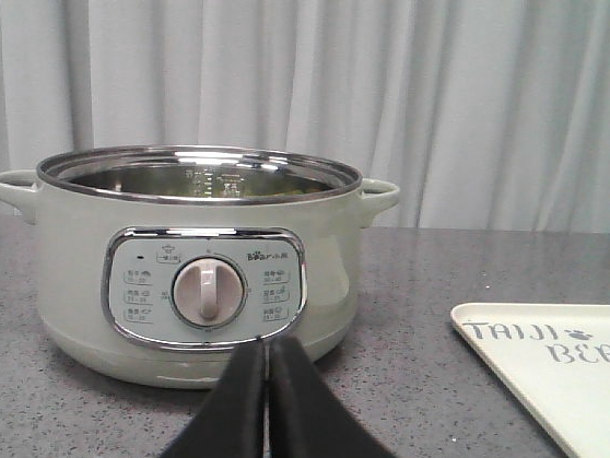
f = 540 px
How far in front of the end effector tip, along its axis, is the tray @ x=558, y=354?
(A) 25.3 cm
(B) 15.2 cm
(A)

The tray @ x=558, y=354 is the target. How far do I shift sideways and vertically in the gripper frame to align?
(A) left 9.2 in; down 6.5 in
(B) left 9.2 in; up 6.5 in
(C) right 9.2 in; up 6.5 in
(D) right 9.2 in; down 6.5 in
(D)

